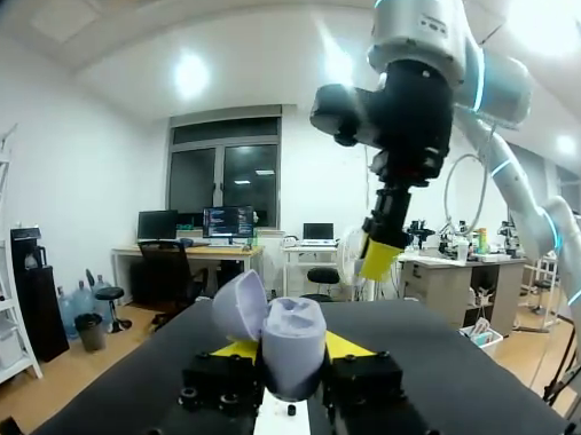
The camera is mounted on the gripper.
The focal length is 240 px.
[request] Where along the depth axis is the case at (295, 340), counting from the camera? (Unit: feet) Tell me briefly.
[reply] The depth of the case at (295, 340) is 0.3 ft.
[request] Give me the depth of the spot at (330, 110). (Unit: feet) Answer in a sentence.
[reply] From the lens, the spot at (330, 110) is about 0.5 ft away.
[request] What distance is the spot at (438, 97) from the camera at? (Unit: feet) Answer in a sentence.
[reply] The range from the camera to the spot at (438, 97) is 0.5 ft.
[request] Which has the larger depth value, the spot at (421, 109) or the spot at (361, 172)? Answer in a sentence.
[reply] Out of the spot at (421, 109) and the spot at (361, 172), the one further from the camera is the spot at (361, 172).
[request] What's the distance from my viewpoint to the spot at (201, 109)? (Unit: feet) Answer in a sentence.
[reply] The picture puts the spot at (201, 109) at a depth of 9.3 ft.
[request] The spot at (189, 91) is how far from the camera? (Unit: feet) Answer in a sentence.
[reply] In this image, the depth of the spot at (189, 91) is roughly 7.6 ft.
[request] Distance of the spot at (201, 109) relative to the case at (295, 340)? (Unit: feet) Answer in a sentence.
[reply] The actual distance between the case at (295, 340) and the spot at (201, 109) is close to 11.1 ft.
